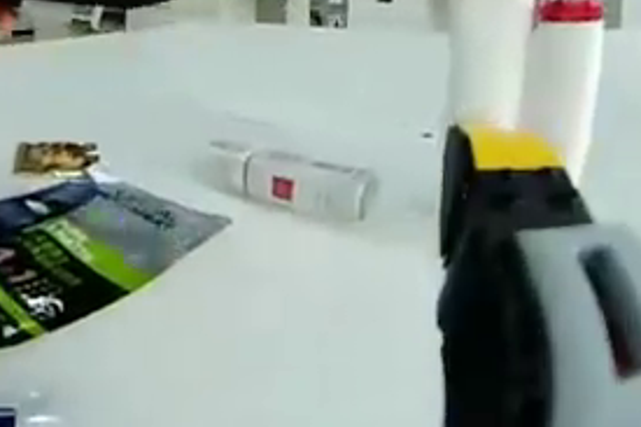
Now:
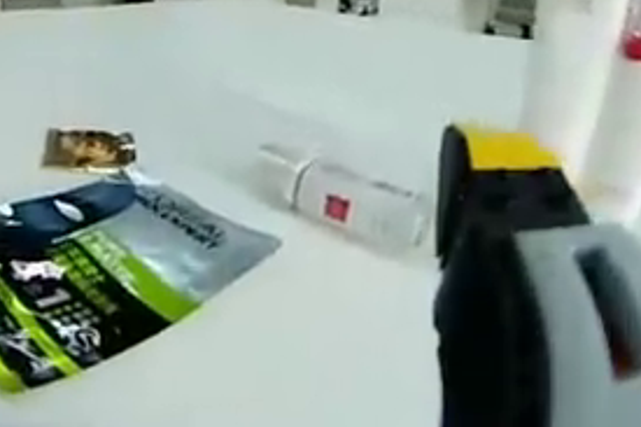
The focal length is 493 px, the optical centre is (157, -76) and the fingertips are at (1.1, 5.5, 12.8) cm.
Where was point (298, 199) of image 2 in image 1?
[247, 184]
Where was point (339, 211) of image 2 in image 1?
[284, 190]
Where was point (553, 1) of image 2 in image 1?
out of view
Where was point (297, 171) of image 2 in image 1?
[244, 159]
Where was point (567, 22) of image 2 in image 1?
[477, 0]
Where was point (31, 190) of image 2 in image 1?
[3, 192]
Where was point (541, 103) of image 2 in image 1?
[463, 82]
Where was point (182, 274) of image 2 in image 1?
[139, 251]
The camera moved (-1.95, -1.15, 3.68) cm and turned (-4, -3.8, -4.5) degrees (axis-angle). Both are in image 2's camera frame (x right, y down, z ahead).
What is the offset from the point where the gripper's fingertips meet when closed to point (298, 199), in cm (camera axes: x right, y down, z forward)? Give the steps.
Same point in image 1: (247, 184)
Lens distortion: too large to triangulate
Estimated depth ≈ 25.0 cm
Right of the camera ≈ 8.3 cm
Down from the camera ≈ 16.3 cm
From the fingertips = (right, down, depth) - fingertips = (8.3, 16.3, 25.0) - (1.1, 5.5, 12.8) = (7.2, 10.8, 12.2) cm
Is that point where the fingertips would close? no
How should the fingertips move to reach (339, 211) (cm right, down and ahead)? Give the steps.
Same point in image 1: (284, 190)
Lens distortion: too large to triangulate
Estimated depth ≈ 22.8 cm
Right of the camera ≈ 10.2 cm
Down from the camera ≈ 16.0 cm
From the fingertips = (right, down, depth) - fingertips = (10.2, 16.0, 22.8) - (1.1, 5.5, 12.8) = (9.1, 10.5, 10.0) cm
Is that point where the fingertips would close? no
